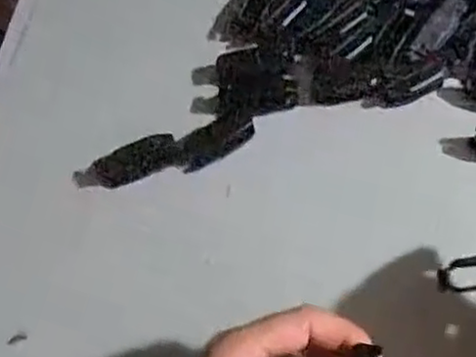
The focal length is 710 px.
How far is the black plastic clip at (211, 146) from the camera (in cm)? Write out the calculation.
Endpoints: (180, 160), (253, 121)
Physical span ≈ 5.0 cm
Span in the image = √((253 − 180)² + (160 − 121)²) = 83 px
Depth = focal length × physical span / span in the image = 710 × 5.0 / 83 = 42.8 cm
